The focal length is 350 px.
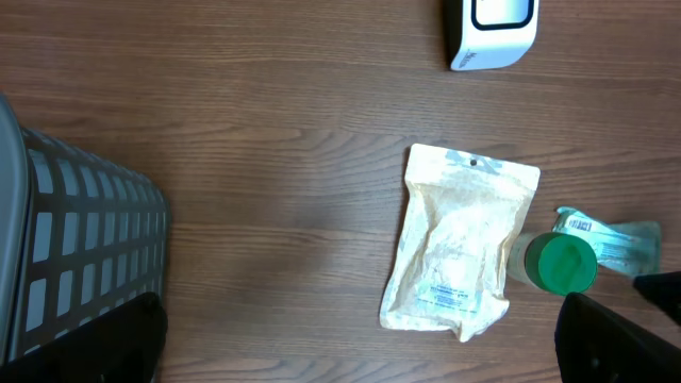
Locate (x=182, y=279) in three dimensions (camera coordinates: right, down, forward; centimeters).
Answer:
(-19.3, 10.5, 41.6)

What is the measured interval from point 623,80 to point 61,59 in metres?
0.724

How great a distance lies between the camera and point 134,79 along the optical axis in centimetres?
42.1

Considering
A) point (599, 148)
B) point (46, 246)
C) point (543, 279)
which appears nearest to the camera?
point (46, 246)

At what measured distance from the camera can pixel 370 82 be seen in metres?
0.440

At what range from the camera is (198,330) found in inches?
16.34

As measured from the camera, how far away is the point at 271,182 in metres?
0.427

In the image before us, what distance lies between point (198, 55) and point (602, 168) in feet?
1.786

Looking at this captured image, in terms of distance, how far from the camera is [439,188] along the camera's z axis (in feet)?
1.385

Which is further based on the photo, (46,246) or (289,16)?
(289,16)

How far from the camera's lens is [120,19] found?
16.63 inches

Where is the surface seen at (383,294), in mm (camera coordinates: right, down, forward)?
(52, 127, 430)

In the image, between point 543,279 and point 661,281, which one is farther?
point 661,281

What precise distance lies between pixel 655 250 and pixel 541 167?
0.171 m

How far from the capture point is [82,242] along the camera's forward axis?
21.8 cm

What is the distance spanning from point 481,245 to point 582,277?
10.4cm

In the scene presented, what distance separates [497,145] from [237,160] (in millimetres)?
331

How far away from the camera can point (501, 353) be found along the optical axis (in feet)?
1.439

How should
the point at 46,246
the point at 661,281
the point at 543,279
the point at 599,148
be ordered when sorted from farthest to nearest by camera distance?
1. the point at 599,148
2. the point at 661,281
3. the point at 543,279
4. the point at 46,246

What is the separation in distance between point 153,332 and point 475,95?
0.452m

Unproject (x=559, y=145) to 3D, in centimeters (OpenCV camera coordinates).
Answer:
(28.7, -6.2, 45.3)

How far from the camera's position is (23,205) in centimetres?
14.7
